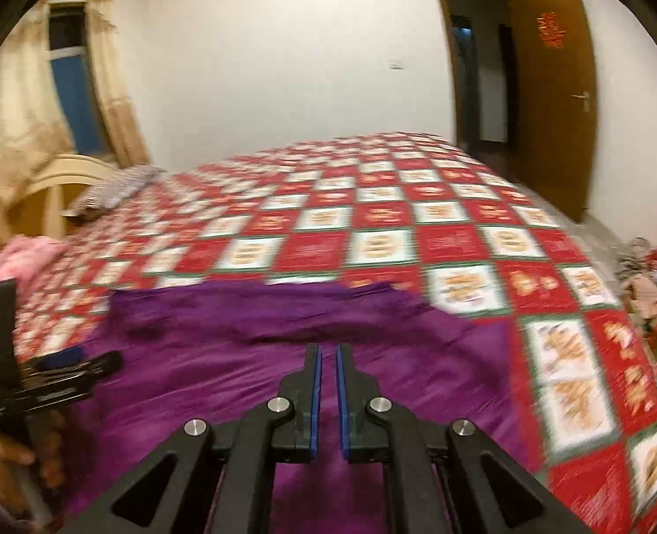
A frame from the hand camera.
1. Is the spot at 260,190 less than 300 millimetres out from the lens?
No
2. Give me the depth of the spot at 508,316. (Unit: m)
0.22 metres
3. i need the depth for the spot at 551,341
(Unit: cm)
18 centimetres
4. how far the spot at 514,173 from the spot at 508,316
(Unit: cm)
277 centimetres
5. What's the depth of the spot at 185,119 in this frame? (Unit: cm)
171 centimetres
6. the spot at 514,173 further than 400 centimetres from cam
No
